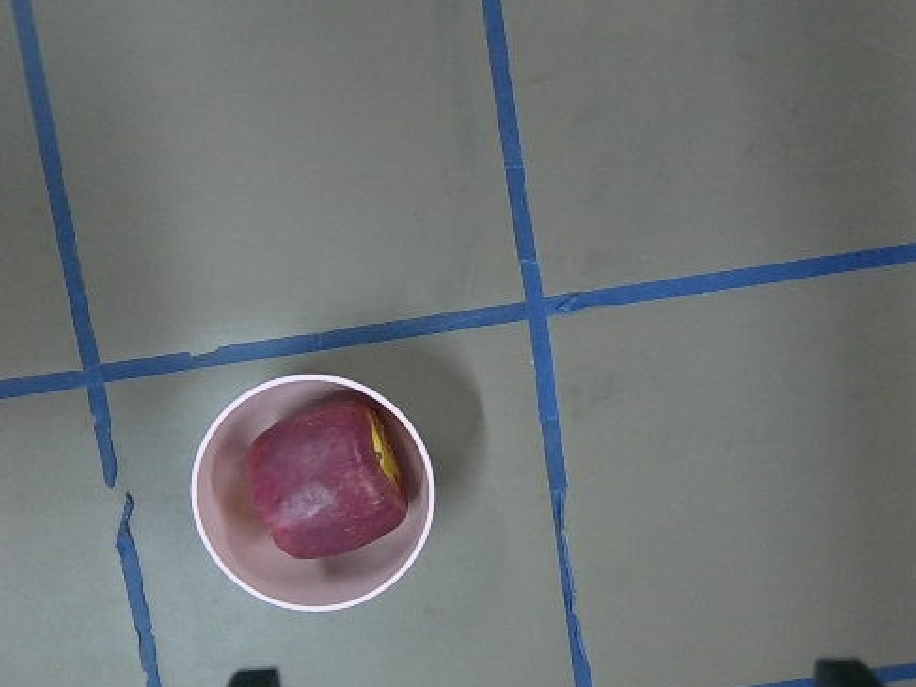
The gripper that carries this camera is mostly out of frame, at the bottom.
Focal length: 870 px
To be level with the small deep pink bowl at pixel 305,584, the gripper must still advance 10.9 in.
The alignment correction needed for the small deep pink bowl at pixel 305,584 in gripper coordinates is 4.0 in to the left and 3.2 in down.
